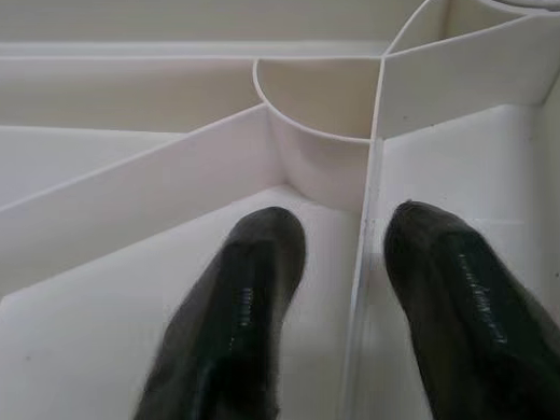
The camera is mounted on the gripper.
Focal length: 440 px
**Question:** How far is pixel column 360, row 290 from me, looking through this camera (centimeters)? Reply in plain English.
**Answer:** From the lens, pixel column 360, row 290 is about 9.6 cm away.

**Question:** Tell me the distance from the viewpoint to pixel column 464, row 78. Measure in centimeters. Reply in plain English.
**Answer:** Pixel column 464, row 78 appears at a camera distance of 13.2 cm.

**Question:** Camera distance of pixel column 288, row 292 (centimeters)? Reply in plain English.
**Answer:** In camera coordinates, pixel column 288, row 292 has a depth of 8.1 cm.

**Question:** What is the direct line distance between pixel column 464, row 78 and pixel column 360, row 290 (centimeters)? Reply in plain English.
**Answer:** Measured in 3D, the distance from pixel column 464, row 78 to pixel column 360, row 290 is 7.9 cm.

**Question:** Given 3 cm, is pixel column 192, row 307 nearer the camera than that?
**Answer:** no

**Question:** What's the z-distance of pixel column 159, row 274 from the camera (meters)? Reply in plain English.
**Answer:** The distance between the lens and pixel column 159, row 274 is 0.151 m.

